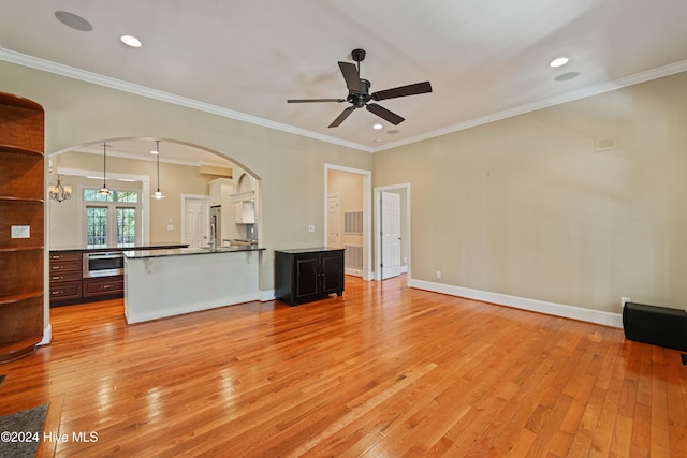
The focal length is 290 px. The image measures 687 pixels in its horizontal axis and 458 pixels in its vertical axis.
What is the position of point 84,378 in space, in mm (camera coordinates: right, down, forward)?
(-2249, 1295, 2527)

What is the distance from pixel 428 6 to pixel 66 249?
6.18 meters

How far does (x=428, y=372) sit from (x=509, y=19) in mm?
3171

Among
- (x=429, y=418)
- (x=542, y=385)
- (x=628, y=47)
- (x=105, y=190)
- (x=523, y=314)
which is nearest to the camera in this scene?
(x=429, y=418)

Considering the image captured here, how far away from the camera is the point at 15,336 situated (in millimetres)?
3066

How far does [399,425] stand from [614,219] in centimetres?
384

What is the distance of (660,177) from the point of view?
343 centimetres

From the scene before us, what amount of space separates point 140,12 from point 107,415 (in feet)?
10.3

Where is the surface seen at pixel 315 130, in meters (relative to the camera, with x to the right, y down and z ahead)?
(-0.53, -1.85, 5.45)

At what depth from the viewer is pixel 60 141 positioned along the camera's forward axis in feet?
10.8

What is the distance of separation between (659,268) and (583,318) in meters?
1.03

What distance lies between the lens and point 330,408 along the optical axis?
6.97 feet

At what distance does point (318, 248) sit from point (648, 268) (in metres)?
4.62

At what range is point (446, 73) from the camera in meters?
3.41

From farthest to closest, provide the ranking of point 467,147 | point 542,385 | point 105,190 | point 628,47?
point 105,190
point 467,147
point 628,47
point 542,385

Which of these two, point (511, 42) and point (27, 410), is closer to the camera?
point (27, 410)

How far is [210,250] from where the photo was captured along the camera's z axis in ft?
15.4

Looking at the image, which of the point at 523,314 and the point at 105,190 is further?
the point at 105,190

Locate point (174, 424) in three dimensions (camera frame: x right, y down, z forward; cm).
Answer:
(-113, 131, 195)

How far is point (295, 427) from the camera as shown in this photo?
1926 millimetres

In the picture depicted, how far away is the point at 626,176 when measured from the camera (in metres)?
3.64

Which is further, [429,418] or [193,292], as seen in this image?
[193,292]

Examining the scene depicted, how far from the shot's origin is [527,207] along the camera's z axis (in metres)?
4.48
